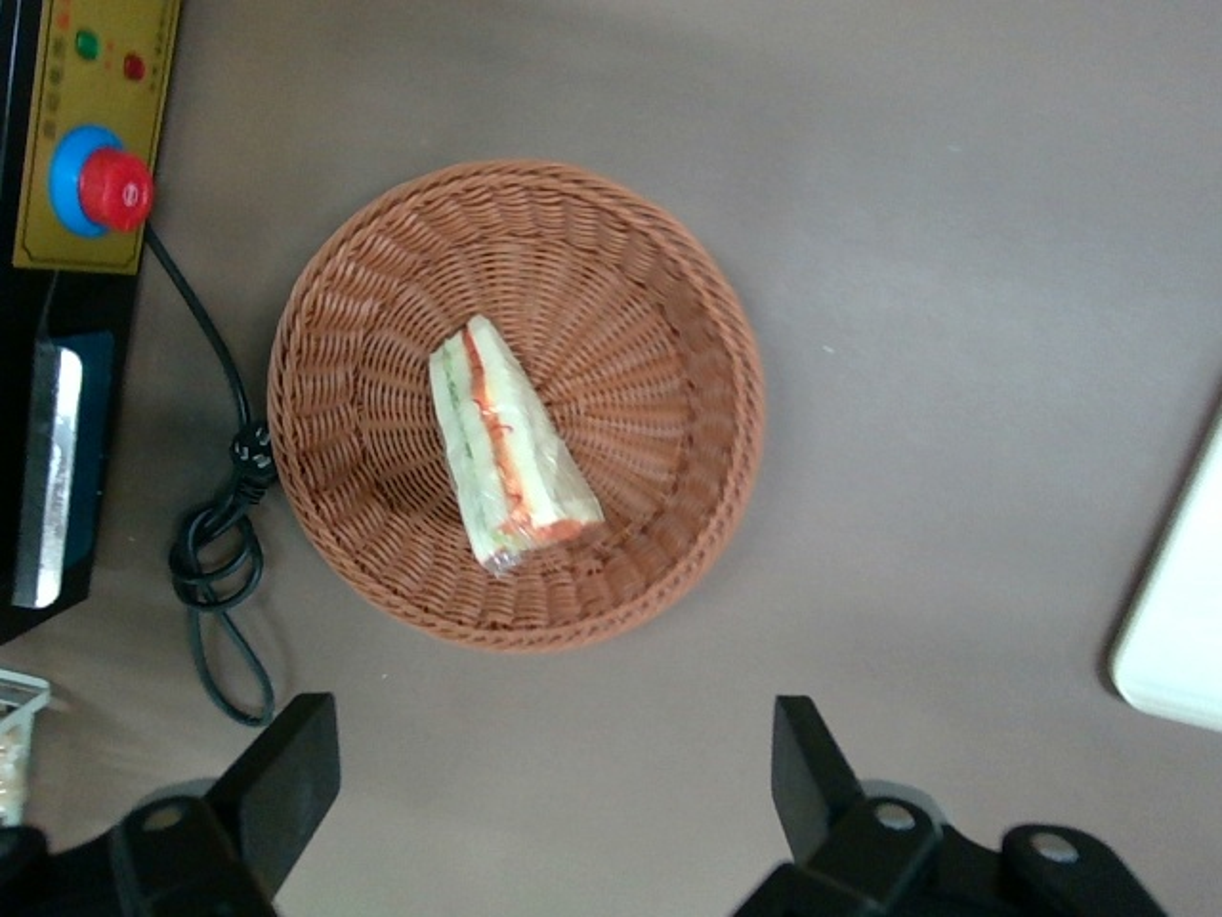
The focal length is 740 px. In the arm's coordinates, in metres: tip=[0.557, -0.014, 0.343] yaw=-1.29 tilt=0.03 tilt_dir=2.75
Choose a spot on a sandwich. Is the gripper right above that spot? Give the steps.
Sandwich: pixel (505, 447)
Where the gripper would land: (604, 455)
Gap right in the image ~ -0.050 m
Gap up in the image ~ 0.019 m
Image right, in the arm's axes = (cos(yaw), sin(yaw)) = (cos(-1.29), sin(-1.29)) = (0.277, -0.961)
Image up, in the arm's axes = (-sin(yaw), cos(yaw)) = (0.961, 0.277)
Move = gap right * image right + gap up * image up = -0.050 * (0.277, -0.961) + 0.019 * (0.961, 0.277) = (0.004, 0.053) m
Goal = tip + move = (0.557, -0.014) + (0.004, 0.053) = (0.561, 0.039) m
Distance to move = sqrt(0.004**2 + 0.053**2) = 0.053 m
Lined up (within 0.02 m)? 0.053 >= 0.02, so no
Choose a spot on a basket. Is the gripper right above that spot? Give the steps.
Basket: pixel (382, 365)
Where the gripper would land: (604, 455)
Gap right in the image ~ -0.140 m
Gap up in the image ~ 0.059 m
Image right, in the arm's axes = (cos(yaw), sin(yaw)) = (cos(-1.29), sin(-1.29)) = (0.277, -0.961)
Image up, in the arm's axes = (-sin(yaw), cos(yaw)) = (0.961, 0.277)
Move = gap right * image right + gap up * image up = -0.140 * (0.277, -0.961) + 0.059 * (0.961, 0.277) = (0.018, 0.151) m
Goal = tip + move = (0.557, -0.014) + (0.018, 0.151) = (0.575, 0.137) m
Distance to move = sqrt(0.018**2 + 0.151**2) = 0.152 m
Lined up (within 0.02 m)? 0.152 >= 0.02, so no
